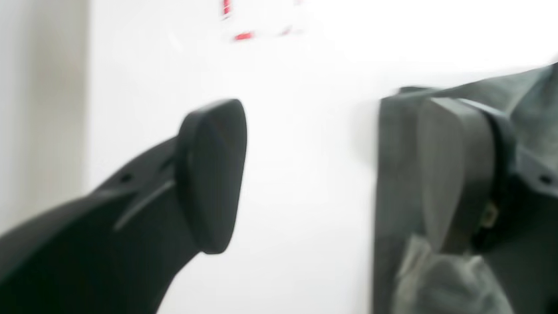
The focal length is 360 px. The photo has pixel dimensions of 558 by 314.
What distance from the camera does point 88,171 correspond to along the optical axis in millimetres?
403

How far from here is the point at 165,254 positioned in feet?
0.282

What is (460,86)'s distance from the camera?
290mm

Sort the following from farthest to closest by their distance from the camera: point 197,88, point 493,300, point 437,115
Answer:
point 197,88 > point 493,300 > point 437,115

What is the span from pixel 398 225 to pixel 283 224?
10.2 cm

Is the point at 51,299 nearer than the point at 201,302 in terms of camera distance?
Yes

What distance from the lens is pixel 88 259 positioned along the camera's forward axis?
0.069 m

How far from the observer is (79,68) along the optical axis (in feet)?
1.437

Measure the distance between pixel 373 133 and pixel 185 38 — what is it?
0.717ft

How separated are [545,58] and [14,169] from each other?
0.549 m

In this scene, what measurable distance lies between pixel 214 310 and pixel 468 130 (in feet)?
1.048

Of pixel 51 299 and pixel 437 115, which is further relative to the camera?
pixel 437 115

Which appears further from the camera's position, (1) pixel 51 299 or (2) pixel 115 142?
(2) pixel 115 142

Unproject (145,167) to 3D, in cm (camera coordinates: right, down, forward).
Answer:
(-3.0, 0.2, 8.9)

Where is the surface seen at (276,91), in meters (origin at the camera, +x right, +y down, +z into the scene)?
(-0.001, -0.063, 0.350)

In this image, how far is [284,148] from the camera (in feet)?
1.115

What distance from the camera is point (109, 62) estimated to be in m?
0.414

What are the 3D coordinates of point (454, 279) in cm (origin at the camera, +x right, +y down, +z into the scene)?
(14.1, 9.9, 27.4)

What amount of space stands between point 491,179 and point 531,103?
0.875 ft

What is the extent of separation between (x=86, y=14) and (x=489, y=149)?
47.9cm

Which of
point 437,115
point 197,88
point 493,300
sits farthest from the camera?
point 197,88

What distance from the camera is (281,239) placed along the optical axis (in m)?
0.330

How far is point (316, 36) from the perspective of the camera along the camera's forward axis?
1.129ft
